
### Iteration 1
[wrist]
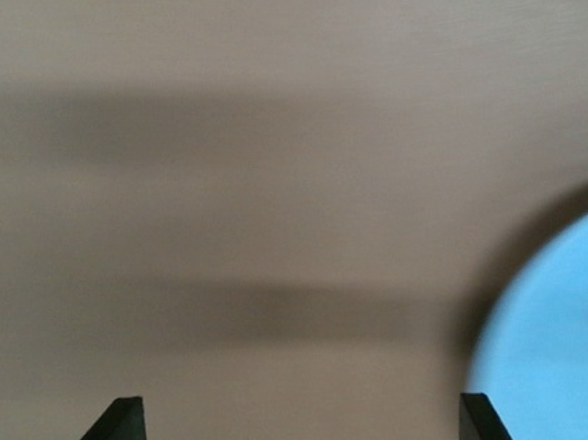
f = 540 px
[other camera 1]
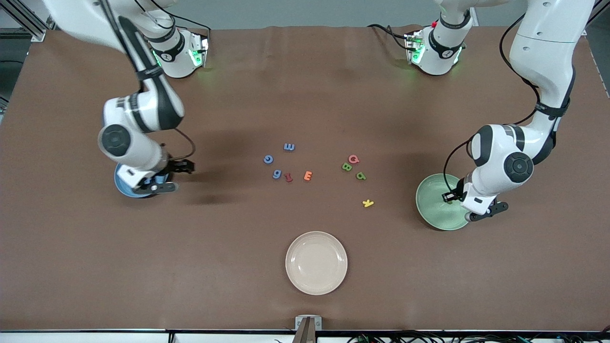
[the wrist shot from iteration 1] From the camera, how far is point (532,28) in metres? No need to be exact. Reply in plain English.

Estimated at 0.21 m.


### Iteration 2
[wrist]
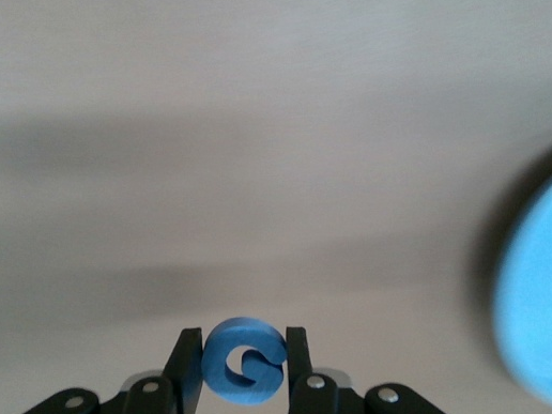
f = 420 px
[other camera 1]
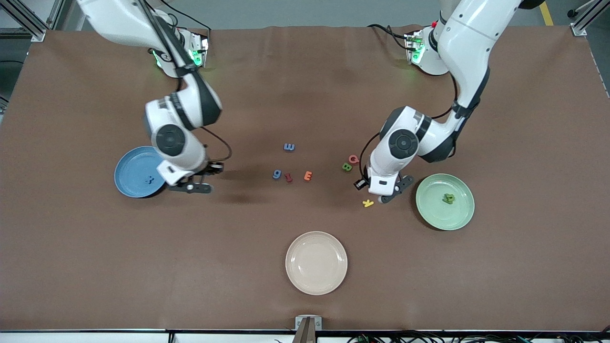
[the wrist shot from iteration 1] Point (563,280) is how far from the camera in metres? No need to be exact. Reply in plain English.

The camera is 0.23 m from point (563,280).

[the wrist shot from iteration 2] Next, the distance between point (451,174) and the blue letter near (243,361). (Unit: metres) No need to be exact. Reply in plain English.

Around 0.17 m, point to point.

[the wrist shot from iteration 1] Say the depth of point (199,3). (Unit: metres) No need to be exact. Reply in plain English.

0.21 m, roughly.

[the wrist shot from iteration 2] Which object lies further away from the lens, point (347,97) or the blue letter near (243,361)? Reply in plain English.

point (347,97)

